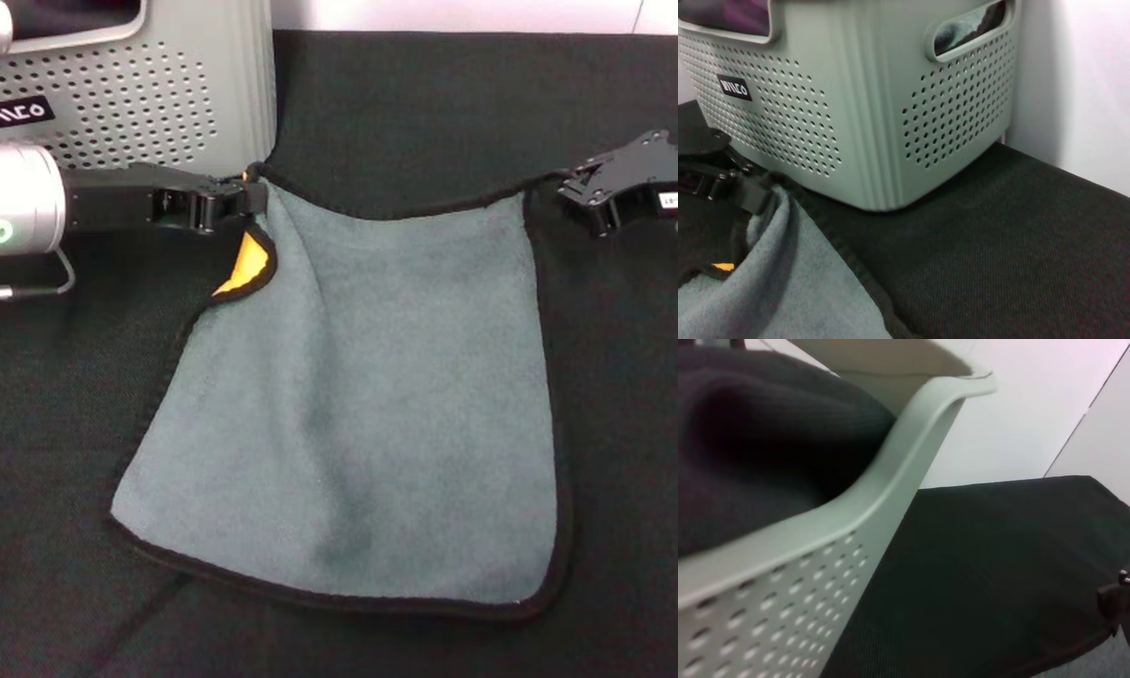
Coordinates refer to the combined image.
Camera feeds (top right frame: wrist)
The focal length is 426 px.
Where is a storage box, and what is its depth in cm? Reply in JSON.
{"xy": [876, 105], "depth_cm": 30.3}
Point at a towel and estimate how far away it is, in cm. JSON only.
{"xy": [784, 282], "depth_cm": 29.9}
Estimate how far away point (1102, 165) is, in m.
0.442
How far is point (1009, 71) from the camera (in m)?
0.434
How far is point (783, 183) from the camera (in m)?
0.369
